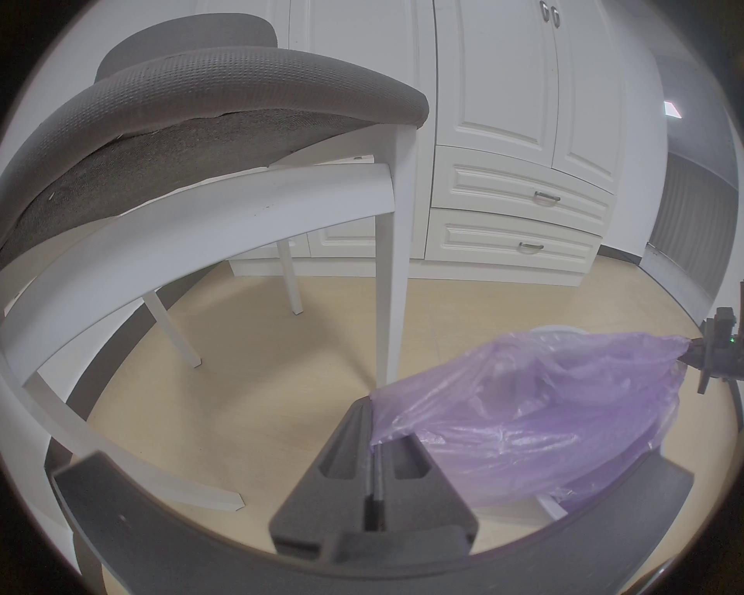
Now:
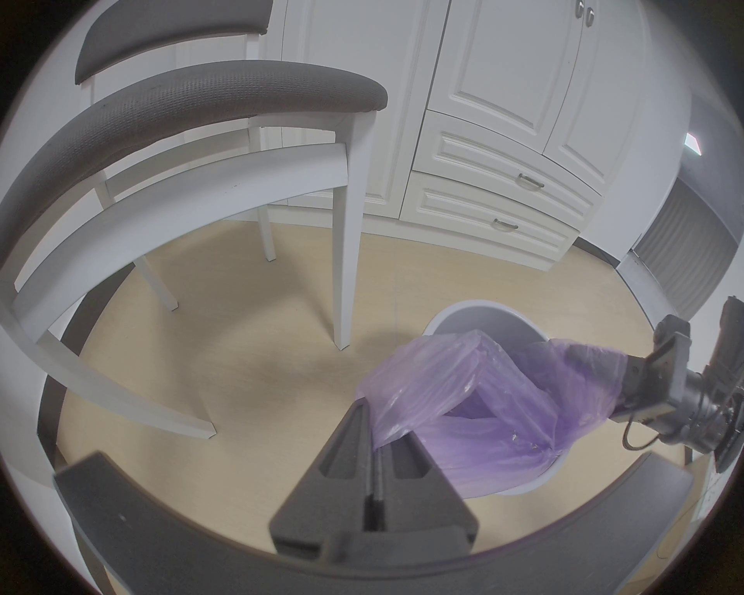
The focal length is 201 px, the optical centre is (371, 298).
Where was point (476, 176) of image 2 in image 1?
[494, 203]
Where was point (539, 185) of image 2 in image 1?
[555, 199]
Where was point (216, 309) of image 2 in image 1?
[242, 367]
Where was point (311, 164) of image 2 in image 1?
[355, 185]
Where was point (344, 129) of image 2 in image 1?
[385, 149]
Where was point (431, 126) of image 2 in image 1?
[443, 161]
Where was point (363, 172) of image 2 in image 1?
[408, 197]
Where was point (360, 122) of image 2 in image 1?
[403, 139]
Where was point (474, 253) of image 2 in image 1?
[504, 282]
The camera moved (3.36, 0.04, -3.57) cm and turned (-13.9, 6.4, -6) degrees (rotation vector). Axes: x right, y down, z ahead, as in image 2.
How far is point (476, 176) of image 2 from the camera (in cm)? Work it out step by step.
Same point in image 1: (494, 203)
Lens distortion: too large to triangulate
Depth by eye ≈ 52.5 cm
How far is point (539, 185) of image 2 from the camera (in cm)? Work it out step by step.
Same point in image 1: (555, 199)
Lens distortion: too large to triangulate
Depth by eye ≈ 48.8 cm
